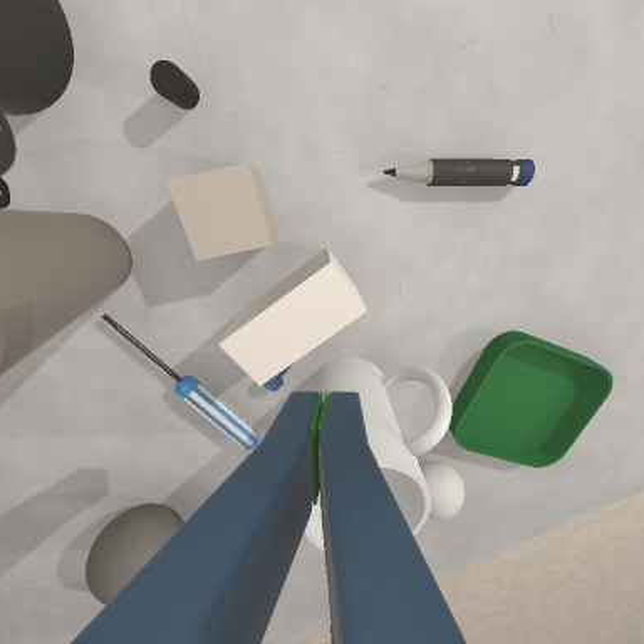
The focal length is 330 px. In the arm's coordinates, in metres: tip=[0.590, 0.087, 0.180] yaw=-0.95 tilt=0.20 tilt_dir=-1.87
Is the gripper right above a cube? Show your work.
Cube: pixel (223, 210)
Going straight down, the gripper lands at: (319, 316)
Error right in the image ≈ -0.046 m
Error up in the image ≈ 0.058 m
Image right, in the arm's axes = (cos(yaw), sin(yaw)) = (cos(-0.95), sin(-0.95)) = (0.582, -0.813)
Image up, in the arm's axes = (-sin(yaw), cos(yaw)) = (0.813, 0.582)
Move = error right · image right + error up · image up = -0.046 · (0.582, -0.813) + 0.058 · (0.813, 0.582) = (0.020, 0.071) m
Goal = tip + move = (0.590, 0.087) + (0.020, 0.071) = (0.610, 0.158) m
Length of the move = √(0.020² + 0.071²) = 0.074 m
Lined up (within 0.02 m)? 0.074 ≥ 0.02, so no
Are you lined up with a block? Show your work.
Block: pixel (292, 317)
Going straight down, the gripper lands at: (319, 316)
Error right in the image ≈ -0.014 m
Error up in the image ≈ 0.000 m
Image right, in the arm's axes = (cos(yaw), sin(yaw)) = (cos(-0.95), sin(-0.95)) = (0.582, -0.813)
Image up, in the arm's axes = (-sin(yaw), cos(yaw)) = (0.813, 0.582)
Move = error right · image right + error up · image up = -0.014 · (0.582, -0.813) + 0.000 · (0.813, 0.582) = (-0.008, 0.011) m
Goal = tip + move = (0.590, 0.087) + (-0.008, 0.011) = (0.582, 0.098) m
Length of the move = √((-0.008)² + 0.011²) = 0.014 m
Lined up (within 0.02 m)? 0.014 < 0.02, so yes
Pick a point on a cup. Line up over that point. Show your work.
Cup: pixel (14, 285)
Going straight down, the gripper lands at: (319, 316)
Error right in the image ≈ -0.108 m
Error up in the image ≈ 0.036 m
Image right, in the arm's axes = (cos(yaw), sin(yaw)) = (cos(-0.95), sin(-0.95)) = (0.582, -0.813)
Image up, in the arm's axes = (-sin(yaw), cos(yaw)) = (0.813, 0.582)
Move = error right · image right + error up · image up = -0.108 · (0.582, -0.813) + 0.036 · (0.813, 0.582) = (-0.034, 0.109) m
Goal = tip + move = (0.590, 0.087) + (-0.034, 0.109) = (0.556, 0.196) m
Length of the move = √((-0.034)² + 0.109²) = 0.114 m
Already lined up (within 0.02 m)? 0.114 ≥ 0.02, so no
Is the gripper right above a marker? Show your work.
Marker: pixel (468, 171)
Going straight down, the gripper lands at: (319, 316)
Error right in the image ≈ 0.097 m
Error up in the image ≈ 0.078 m
Image right, in the arm's axes = (cos(yaw), sin(yaw)) = (cos(-0.95), sin(-0.95)) = (0.582, -0.813)
Image up, in the arm's axes = (-sin(yaw), cos(yaw)) = (0.813, 0.582)
Move = error right · image right + error up · image up = 0.097 · (0.582, -0.813) + 0.078 · (0.813, 0.582) = (0.120, -0.033) m
Goal = tip + move = (0.590, 0.087) + (0.120, -0.033) = (0.710, 0.054) m
Length of the move = √(0.120² + (-0.033)²) = 0.124 m
Lined up (within 0.02 m)? 0.124 ≥ 0.02, so no
